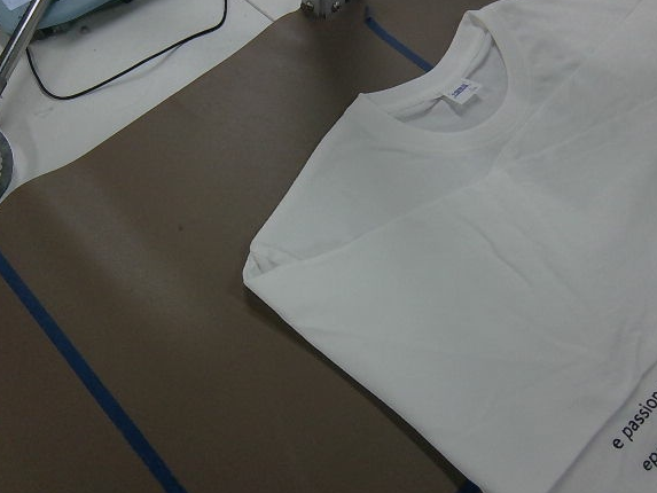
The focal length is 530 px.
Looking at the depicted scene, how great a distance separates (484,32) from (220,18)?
1.120ft

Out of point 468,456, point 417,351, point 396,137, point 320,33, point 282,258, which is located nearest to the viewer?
point 468,456

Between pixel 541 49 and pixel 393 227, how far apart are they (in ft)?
0.82

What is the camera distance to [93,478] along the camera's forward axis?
0.35 meters

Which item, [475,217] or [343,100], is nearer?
[475,217]

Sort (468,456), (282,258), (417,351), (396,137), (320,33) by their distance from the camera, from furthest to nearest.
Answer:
(320,33) > (396,137) > (282,258) > (417,351) > (468,456)

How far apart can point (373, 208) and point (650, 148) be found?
25.1cm

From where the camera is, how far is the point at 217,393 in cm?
37.4

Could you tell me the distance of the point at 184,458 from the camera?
355mm

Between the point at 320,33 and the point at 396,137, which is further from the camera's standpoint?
the point at 320,33

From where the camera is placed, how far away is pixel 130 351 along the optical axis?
38.6 centimetres

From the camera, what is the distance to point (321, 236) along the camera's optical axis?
1.407 ft

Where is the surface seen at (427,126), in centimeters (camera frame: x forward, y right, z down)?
(48.1, 8.8, -10.8)

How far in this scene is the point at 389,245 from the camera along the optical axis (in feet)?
1.40

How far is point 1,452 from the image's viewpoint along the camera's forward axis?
1.161ft

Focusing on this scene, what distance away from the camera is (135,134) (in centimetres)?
47.0

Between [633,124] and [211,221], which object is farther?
[633,124]

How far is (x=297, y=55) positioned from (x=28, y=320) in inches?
13.09

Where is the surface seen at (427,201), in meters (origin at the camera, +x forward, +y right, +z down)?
(0.446, 0.082, -0.038)

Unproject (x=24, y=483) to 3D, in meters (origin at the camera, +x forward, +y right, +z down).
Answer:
(0.346, -0.201, 0.157)

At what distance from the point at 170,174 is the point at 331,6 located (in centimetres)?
23.5

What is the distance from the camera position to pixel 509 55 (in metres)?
0.52

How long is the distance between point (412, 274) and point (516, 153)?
0.499 feet
